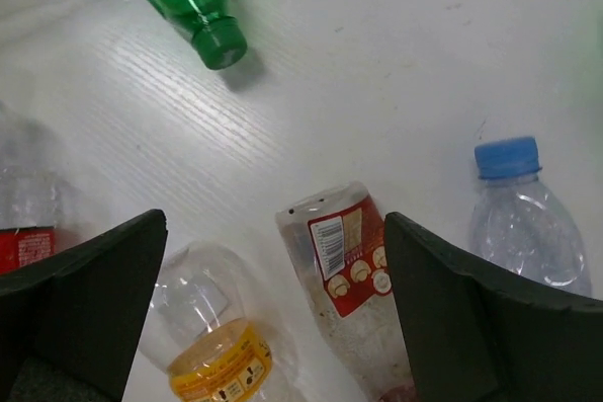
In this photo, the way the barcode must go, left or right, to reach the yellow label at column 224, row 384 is left.
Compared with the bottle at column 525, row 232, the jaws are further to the left in the image.
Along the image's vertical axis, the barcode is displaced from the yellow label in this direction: up.
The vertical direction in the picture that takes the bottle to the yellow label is down.
